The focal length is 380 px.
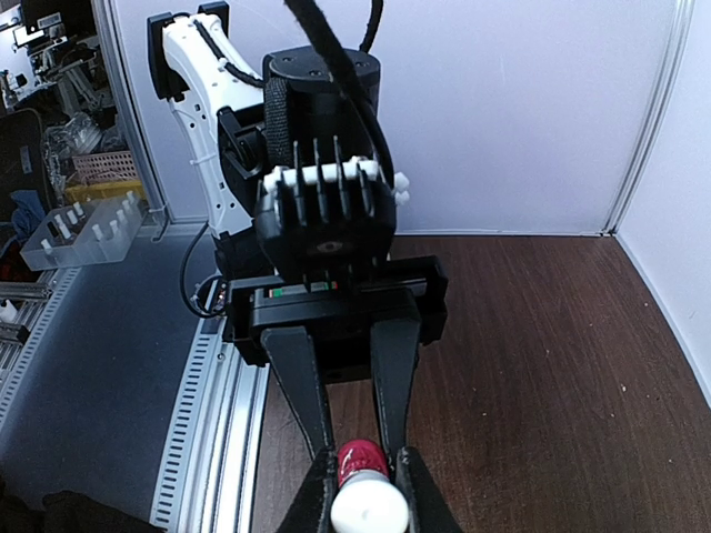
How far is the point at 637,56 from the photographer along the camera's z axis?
496 mm

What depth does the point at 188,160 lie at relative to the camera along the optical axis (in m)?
0.653

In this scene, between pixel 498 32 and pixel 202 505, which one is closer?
pixel 202 505

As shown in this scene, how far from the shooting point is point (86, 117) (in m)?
0.726

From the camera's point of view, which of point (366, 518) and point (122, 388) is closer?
point (366, 518)

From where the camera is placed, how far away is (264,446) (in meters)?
0.420

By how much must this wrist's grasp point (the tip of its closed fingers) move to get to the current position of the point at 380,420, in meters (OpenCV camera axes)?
(0.006, 0.003, 0.040)

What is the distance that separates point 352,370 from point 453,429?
32.1 centimetres

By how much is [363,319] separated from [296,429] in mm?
350

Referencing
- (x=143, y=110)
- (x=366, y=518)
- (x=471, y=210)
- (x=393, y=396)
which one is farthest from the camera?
(x=471, y=210)

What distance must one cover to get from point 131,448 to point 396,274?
0.463 metres

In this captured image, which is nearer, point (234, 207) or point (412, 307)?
point (412, 307)

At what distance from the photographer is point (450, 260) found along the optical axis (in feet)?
2.178

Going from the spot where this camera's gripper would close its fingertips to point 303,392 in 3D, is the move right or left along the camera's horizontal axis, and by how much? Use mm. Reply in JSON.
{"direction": "left", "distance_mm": 23}

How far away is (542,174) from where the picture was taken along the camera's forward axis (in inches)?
26.88

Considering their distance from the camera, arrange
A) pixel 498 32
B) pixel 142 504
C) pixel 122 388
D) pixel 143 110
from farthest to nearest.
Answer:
pixel 143 110
pixel 498 32
pixel 122 388
pixel 142 504

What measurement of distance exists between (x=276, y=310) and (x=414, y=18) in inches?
21.23

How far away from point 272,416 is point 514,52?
2.186ft

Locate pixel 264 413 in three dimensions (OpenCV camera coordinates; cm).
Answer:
(-12.4, 19.5, 45.4)

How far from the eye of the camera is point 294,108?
0.165 metres

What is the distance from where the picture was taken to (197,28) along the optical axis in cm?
30.7

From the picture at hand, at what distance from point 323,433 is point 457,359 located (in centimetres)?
42.2

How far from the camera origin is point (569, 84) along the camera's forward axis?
554mm

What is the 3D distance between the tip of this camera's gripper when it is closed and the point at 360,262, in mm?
61

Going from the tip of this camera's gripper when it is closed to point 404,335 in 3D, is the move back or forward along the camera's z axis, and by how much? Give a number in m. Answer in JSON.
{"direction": "forward", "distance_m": 0.055}

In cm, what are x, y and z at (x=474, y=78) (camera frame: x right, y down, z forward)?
(19.1, -31.1, 56.0)

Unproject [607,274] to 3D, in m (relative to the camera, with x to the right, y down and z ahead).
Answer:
(0.485, 0.021, 0.634)
